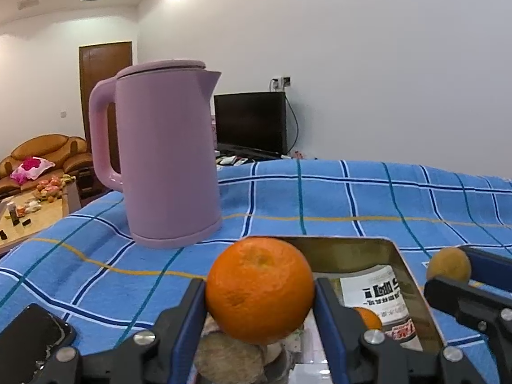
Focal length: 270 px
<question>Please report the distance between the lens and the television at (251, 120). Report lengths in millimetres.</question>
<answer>That's 1969 mm.</answer>
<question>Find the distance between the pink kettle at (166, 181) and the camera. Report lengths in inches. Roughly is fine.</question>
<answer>Its depth is about 12 in.</answer>
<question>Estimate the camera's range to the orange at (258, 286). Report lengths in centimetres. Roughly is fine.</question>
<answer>10 cm, roughly.</answer>
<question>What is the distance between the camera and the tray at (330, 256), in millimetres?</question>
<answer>The camera is 266 mm from the tray at (330, 256).</answer>
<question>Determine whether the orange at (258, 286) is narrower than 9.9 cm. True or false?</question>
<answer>true</answer>
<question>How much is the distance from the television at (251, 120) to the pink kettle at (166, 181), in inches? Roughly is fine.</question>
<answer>Roughly 71 in.</answer>
